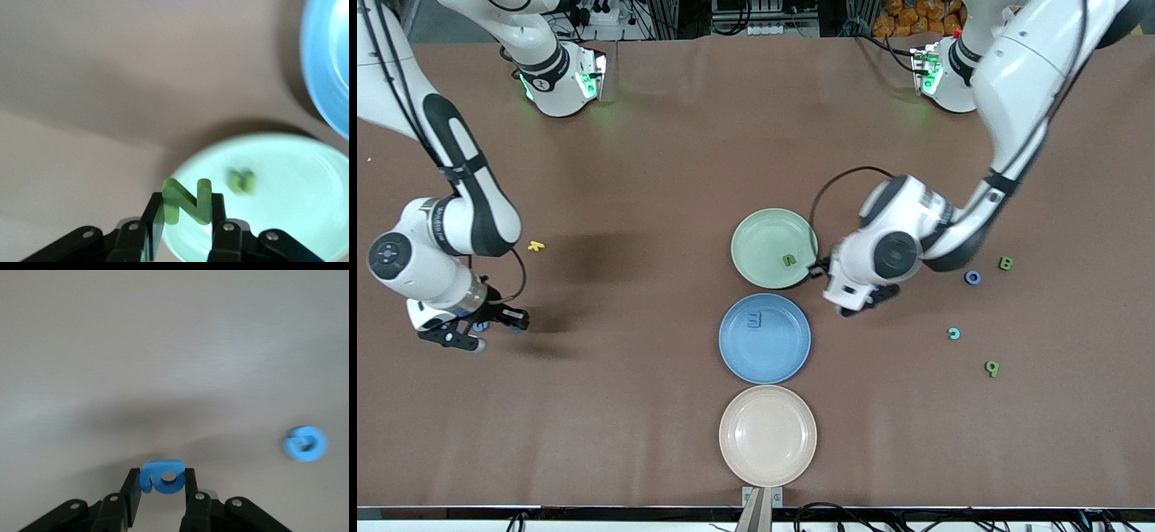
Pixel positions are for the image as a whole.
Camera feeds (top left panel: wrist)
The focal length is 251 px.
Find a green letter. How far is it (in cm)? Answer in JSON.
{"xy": [186, 201], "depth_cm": 14.8}
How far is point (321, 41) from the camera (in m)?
0.179
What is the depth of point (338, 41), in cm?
17.8
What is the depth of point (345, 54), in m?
0.182
